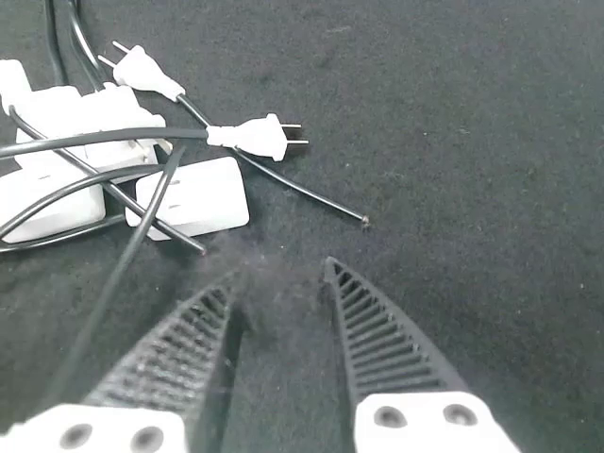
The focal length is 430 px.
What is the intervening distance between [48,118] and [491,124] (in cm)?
23.3

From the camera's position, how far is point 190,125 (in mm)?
238

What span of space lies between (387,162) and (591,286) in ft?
0.358

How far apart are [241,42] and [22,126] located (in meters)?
0.131

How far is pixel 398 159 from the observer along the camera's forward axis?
8.91 inches

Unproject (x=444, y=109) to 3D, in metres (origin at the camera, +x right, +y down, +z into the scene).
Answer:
(0.082, -0.062, 0.241)

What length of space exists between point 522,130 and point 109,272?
22.5 centimetres

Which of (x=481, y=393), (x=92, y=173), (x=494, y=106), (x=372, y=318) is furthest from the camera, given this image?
(x=494, y=106)

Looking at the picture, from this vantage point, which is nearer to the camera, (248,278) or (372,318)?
(372,318)

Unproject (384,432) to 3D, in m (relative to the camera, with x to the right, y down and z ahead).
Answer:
(0.015, 0.037, 0.075)

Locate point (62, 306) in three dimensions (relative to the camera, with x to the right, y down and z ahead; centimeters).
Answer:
(-10.6, 3.9, 19.5)

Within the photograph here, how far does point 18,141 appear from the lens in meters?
0.217

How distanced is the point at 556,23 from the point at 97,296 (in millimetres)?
308

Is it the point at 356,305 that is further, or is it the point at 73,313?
the point at 73,313

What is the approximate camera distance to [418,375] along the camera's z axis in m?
0.091

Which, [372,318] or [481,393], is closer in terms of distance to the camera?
[372,318]

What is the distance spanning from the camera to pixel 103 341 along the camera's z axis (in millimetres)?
188

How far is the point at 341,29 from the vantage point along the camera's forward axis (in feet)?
0.886

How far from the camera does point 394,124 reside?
0.237 m

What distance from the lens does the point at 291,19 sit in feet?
0.902

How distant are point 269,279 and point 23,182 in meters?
0.123

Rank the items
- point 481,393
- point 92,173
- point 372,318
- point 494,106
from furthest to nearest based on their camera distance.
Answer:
point 494,106 → point 92,173 → point 481,393 → point 372,318

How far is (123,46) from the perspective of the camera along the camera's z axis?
0.847 feet
